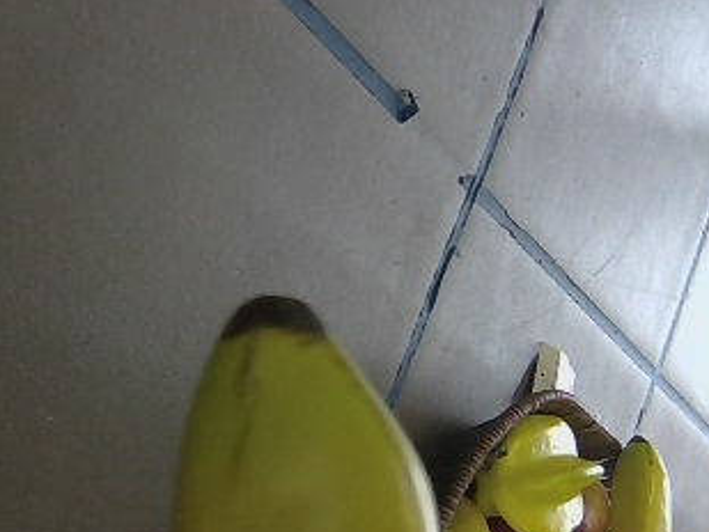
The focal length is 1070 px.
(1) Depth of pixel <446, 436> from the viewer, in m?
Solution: The camera is 0.647 meters from pixel <446, 436>.
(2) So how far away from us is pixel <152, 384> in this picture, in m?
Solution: Approximately 0.426 meters.
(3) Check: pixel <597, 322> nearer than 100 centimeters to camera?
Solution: yes
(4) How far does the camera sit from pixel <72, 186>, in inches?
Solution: Looks like 14.5 inches.
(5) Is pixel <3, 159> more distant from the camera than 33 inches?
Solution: no
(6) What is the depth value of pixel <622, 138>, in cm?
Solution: Around 77.1 centimeters.
